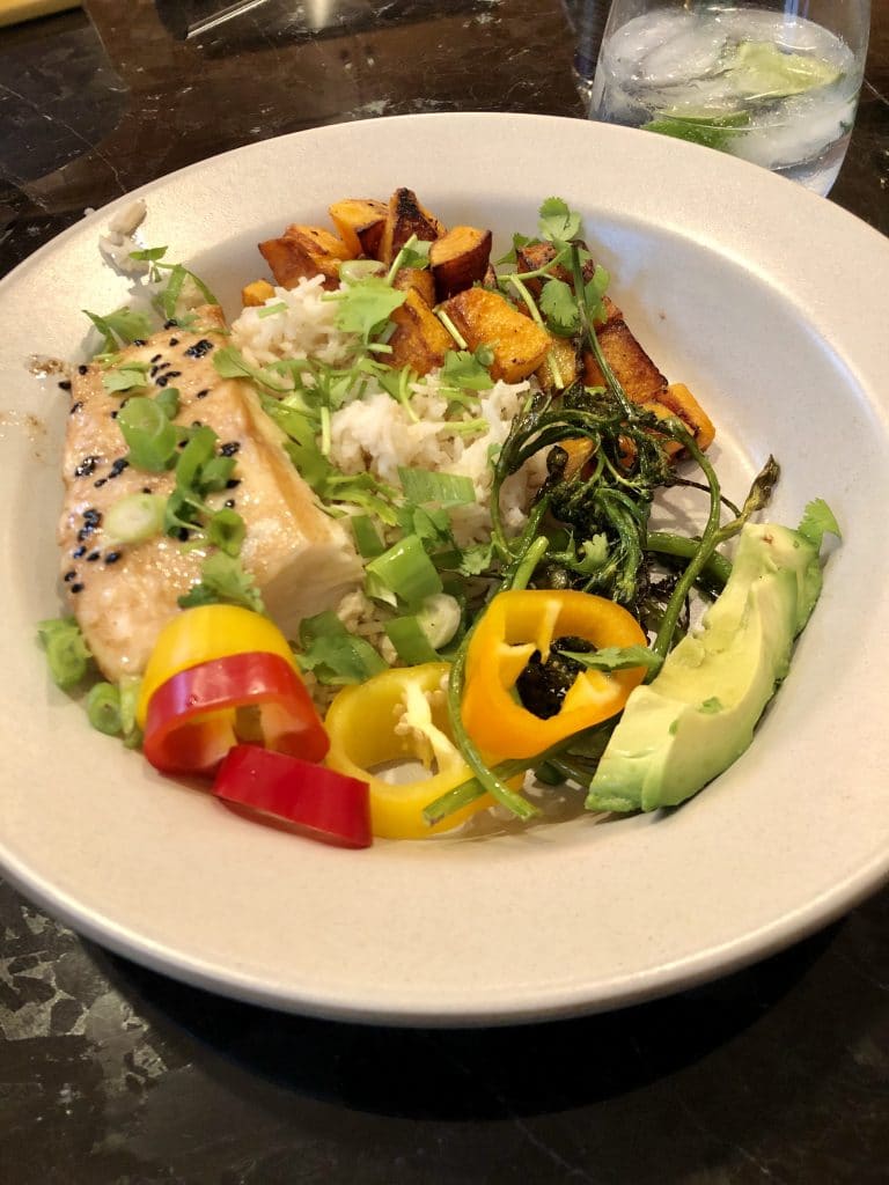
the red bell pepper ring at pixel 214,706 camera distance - 29.5 centimetres
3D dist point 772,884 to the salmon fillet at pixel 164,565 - 16.8 centimetres
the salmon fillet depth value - 33.0 centimetres
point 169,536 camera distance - 33.3 centimetres
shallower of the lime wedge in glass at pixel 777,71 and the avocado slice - The avocado slice
